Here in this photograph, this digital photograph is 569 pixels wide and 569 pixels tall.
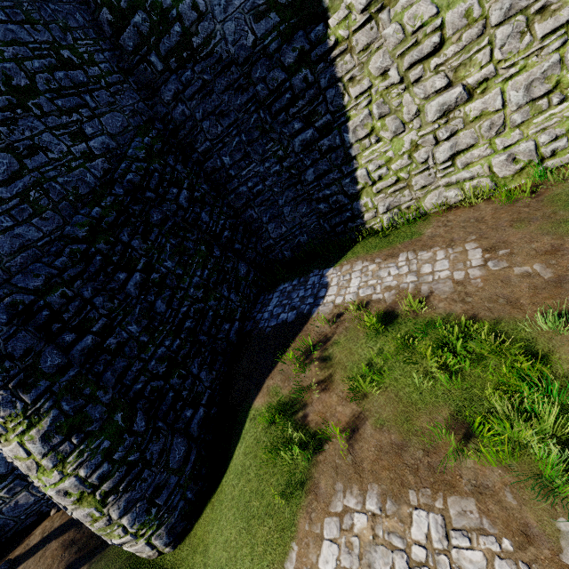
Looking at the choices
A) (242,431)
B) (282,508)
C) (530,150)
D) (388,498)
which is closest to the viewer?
(388,498)

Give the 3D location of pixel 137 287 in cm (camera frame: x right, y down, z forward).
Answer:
(-365, 8, 705)

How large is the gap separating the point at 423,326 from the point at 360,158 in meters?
5.42

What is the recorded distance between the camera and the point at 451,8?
6.16 metres

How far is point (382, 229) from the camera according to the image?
351 inches

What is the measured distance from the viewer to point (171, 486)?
225 inches

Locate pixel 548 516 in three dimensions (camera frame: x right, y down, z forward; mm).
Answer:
(3094, 2720, 3328)

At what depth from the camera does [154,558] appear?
5.89 m

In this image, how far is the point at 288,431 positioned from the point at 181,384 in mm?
2898

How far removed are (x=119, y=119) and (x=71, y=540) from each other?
11607 millimetres

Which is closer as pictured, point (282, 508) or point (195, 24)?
point (282, 508)

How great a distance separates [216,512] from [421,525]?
3970mm

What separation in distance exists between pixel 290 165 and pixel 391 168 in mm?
3100

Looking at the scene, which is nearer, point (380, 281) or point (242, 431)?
point (242, 431)

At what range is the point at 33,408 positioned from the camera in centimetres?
479

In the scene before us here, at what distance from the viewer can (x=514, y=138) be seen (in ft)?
22.6

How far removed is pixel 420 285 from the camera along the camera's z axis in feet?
21.1

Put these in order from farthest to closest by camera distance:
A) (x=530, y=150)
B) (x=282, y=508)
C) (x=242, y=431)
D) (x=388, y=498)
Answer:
(x=530, y=150), (x=242, y=431), (x=282, y=508), (x=388, y=498)

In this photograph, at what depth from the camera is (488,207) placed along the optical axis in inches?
281

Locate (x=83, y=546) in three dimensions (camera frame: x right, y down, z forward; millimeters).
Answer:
(-5079, 6604, 7176)

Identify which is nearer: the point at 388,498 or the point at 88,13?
the point at 388,498

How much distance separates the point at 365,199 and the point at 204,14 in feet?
22.0

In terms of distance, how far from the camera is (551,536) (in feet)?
10.5
